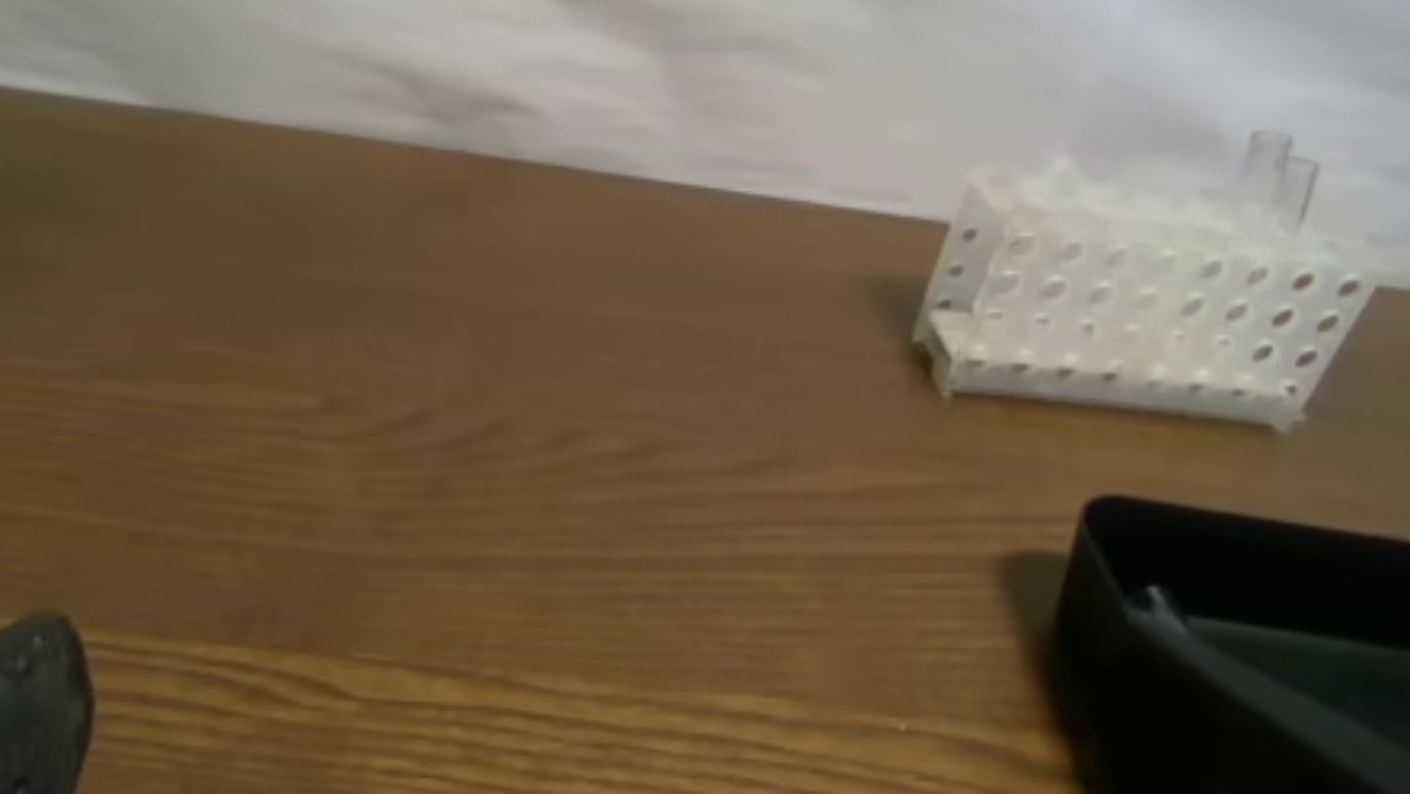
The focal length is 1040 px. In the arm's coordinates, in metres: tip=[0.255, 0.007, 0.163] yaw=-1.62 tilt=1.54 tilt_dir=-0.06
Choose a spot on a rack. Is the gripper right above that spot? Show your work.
Rack: at (1140, 294)
Where the gripper would land: below the image
Gap right in the image ≈ 0.246 m
Gap up in the image ≈ 0.352 m
Image right, in the arm's axes = (cos(yaw), sin(yaw)) = (cos(-1.62), sin(-1.62)) = (-0.049, -0.999)
Image up, in the arm's axes = (-sin(yaw), cos(yaw)) = (0.999, -0.049)
Move = gap right × image right + gap up × image up = 0.246 × (-0.049, -0.999) + 0.352 × (0.999, -0.049) = (0.340, -0.263) m
Target = tip + move = (0.255, 0.007) + (0.340, -0.263) = (0.595, -0.256) m
Length of the move = √(0.340² + (-0.263)²) = 0.430 m
Lined up (within 0.02 m)? 0.430 ≥ 0.02, so no
